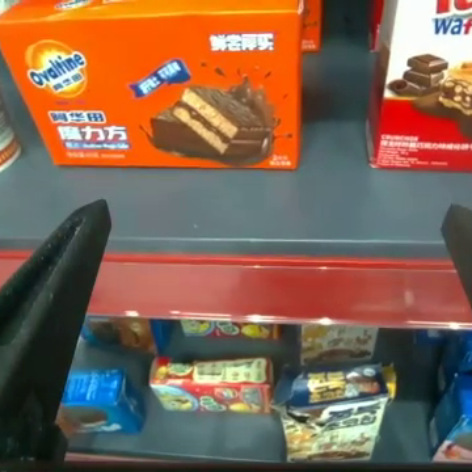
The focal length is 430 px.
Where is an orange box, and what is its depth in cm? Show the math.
Pixel: (156, 85)
Edges: (17, 84), (300, 84)
Size in pixels = 300 - 17 = 283 px
Real size: about 16.8 cm
Depth = focal length * real size / size in pixels = 430 * 16.8 / 283 = 25.5 cm
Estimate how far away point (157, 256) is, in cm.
23.8
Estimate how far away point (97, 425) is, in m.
0.55
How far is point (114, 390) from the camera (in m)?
0.52
